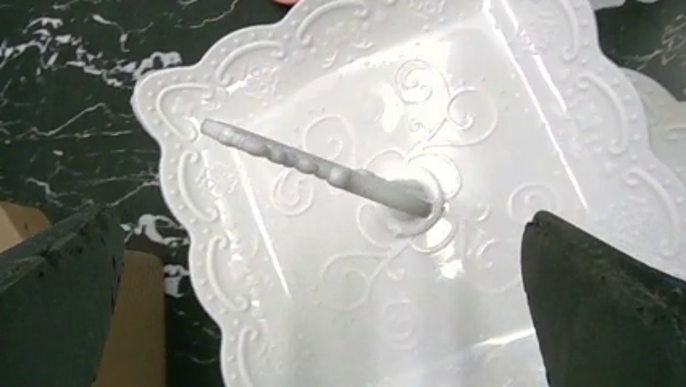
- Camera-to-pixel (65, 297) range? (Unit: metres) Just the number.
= 0.119
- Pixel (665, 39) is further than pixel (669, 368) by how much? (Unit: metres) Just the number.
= 0.356
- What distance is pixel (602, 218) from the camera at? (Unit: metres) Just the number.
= 0.200
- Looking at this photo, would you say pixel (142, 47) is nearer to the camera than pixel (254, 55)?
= no
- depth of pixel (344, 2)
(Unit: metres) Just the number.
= 0.223
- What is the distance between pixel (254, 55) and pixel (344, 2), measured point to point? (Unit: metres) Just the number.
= 0.034
